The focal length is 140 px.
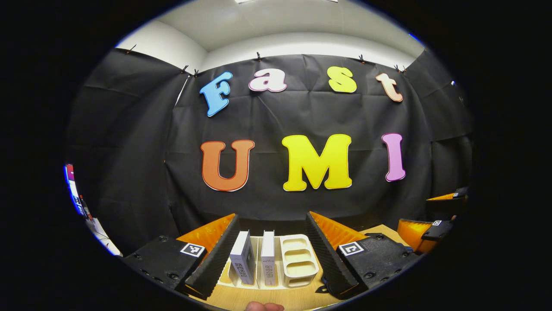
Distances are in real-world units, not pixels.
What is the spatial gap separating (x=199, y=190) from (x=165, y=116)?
21.12 inches

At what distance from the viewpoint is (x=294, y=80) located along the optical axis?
2.120 ft

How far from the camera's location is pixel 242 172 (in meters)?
0.607

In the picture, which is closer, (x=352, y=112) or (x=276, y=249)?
(x=276, y=249)

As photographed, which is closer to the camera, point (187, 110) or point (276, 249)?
point (276, 249)

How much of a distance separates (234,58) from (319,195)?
1175 mm

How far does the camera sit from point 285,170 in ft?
1.952

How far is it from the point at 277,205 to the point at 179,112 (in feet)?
2.664

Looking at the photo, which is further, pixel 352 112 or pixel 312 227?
pixel 352 112

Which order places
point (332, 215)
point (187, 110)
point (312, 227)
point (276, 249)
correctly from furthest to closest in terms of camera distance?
point (187, 110), point (332, 215), point (276, 249), point (312, 227)

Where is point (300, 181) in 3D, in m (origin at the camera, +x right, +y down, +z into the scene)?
(0.112, 0.120, 0.585)

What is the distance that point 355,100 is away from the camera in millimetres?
591

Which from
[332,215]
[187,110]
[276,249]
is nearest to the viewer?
[276,249]

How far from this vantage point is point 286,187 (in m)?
0.587

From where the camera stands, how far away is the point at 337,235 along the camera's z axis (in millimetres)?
86

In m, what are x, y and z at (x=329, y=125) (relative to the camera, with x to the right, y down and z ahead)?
(0.254, -0.166, 0.593)

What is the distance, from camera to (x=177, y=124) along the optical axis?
0.623 meters

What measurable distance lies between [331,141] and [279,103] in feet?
1.061

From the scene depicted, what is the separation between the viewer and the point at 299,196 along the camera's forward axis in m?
0.582

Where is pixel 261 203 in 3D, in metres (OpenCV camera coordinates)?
(-0.064, 0.238, 0.591)

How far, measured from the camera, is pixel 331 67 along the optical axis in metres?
0.637

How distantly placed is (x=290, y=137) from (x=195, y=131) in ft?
1.668

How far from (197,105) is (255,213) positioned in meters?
0.748
